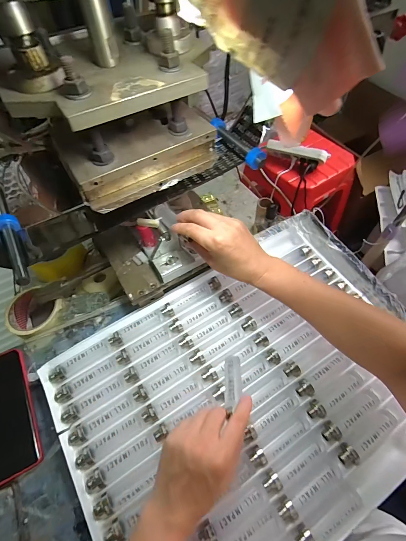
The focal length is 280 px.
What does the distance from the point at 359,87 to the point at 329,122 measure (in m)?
0.200

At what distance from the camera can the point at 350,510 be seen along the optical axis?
0.988 feet

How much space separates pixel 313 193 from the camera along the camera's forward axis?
91.6 cm

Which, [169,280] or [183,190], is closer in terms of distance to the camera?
[183,190]

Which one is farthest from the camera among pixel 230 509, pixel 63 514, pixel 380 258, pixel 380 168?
pixel 380 168

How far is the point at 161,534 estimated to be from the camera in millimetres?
247

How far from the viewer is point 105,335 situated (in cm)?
40.5

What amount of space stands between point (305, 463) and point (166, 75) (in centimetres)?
44.1

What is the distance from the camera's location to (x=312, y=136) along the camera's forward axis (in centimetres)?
103.1

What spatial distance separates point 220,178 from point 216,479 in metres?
0.623

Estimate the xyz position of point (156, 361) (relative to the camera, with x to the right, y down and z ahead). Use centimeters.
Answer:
(-6.4, 12.3, 37.9)

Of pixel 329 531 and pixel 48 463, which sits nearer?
pixel 329 531

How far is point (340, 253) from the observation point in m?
0.500

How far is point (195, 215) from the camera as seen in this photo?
1.124ft

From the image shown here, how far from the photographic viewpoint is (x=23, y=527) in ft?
1.058

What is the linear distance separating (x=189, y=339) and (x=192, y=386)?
62 millimetres

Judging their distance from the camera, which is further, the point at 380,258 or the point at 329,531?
the point at 380,258

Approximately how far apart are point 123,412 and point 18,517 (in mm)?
163

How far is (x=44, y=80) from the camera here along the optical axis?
25.0cm

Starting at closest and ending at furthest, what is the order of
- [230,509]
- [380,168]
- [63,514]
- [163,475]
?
[163,475] → [230,509] → [63,514] → [380,168]

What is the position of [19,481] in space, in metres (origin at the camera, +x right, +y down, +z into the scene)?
(-0.226, 0.261, 0.343)

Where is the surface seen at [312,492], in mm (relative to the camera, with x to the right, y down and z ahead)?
(121, 245, 306)

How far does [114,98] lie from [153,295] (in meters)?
0.256
